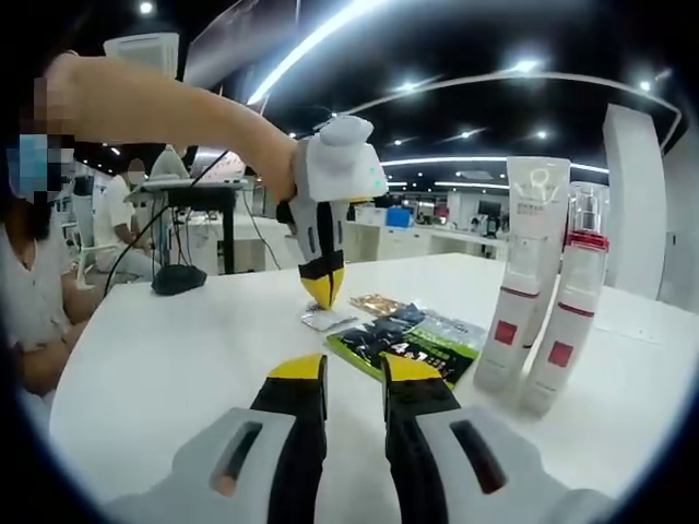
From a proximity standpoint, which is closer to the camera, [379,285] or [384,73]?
[379,285]

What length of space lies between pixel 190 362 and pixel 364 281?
1.091ft

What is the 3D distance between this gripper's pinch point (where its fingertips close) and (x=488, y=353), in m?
0.09

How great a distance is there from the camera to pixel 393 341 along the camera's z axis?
0.21m

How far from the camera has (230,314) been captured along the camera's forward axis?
24.1cm

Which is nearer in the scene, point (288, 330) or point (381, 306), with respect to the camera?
point (288, 330)

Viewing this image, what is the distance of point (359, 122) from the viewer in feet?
0.50

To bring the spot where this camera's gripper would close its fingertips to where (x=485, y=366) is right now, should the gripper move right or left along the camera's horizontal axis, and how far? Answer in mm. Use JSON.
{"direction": "right", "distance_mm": 87}

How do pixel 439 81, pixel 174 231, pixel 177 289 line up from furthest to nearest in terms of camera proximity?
1. pixel 439 81
2. pixel 174 231
3. pixel 177 289

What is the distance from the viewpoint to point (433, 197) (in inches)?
202.76

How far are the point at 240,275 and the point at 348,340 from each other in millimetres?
277

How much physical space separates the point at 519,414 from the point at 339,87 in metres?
3.77

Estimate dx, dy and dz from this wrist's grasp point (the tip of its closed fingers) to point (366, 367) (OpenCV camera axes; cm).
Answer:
(-0.1, 3.6, 4.6)

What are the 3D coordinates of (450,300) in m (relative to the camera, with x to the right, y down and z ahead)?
(0.165, 0.076, 0.367)

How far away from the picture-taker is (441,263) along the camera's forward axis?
0.69 metres

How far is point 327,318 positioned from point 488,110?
3.85 meters

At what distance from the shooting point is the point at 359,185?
0.573 ft

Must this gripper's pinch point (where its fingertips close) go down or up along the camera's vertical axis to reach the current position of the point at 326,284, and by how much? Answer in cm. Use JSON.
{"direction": "up", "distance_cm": 2.5}

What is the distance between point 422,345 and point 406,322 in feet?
0.16

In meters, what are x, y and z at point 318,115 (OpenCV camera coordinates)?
(-0.658, -2.610, 3.665)

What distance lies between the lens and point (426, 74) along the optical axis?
84.84 inches

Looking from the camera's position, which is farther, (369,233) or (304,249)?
(369,233)

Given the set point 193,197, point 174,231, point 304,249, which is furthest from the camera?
point 174,231

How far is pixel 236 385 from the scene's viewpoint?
0.13 meters

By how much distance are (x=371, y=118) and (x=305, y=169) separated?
4.43 meters

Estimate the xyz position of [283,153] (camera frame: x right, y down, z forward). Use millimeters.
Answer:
(-65, -94, 190)

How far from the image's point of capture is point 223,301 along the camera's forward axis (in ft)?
0.89
